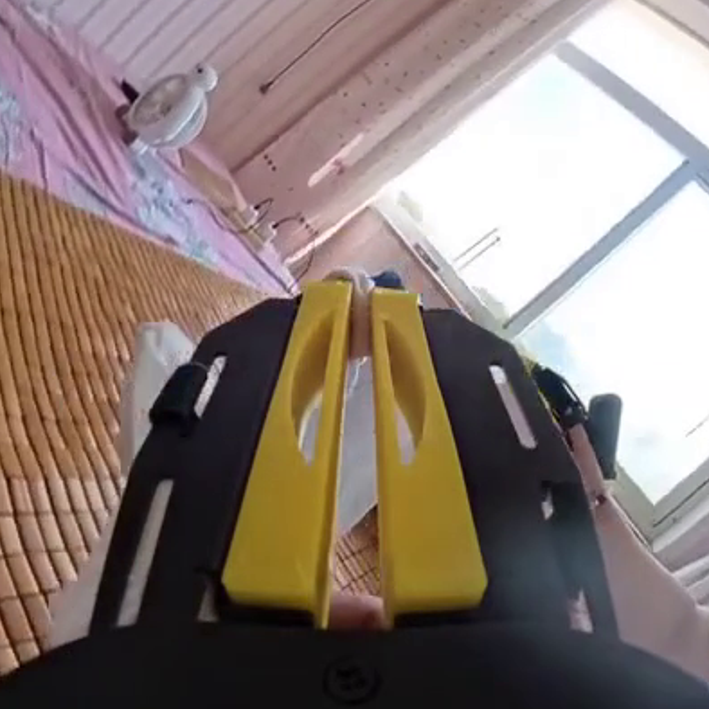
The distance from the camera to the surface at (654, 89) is 2.10 m.
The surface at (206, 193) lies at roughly 1.52 m from the camera.
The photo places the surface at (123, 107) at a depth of 1.28 m.
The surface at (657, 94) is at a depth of 2.09 m.
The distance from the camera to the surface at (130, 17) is 1.48 m.
